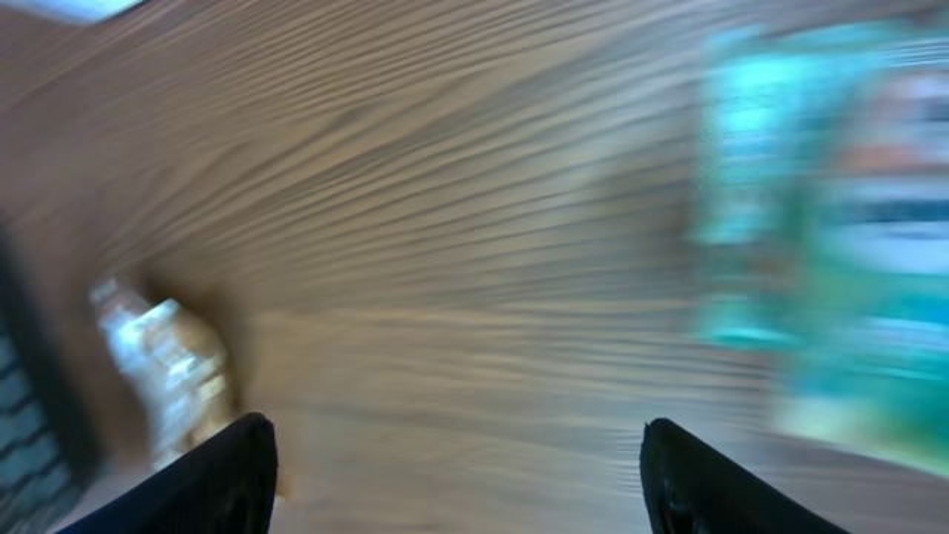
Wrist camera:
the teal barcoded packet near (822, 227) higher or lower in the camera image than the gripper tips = higher
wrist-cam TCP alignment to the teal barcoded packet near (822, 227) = right 138 millimeters, then up 6 millimeters
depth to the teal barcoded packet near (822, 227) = 188 millimeters
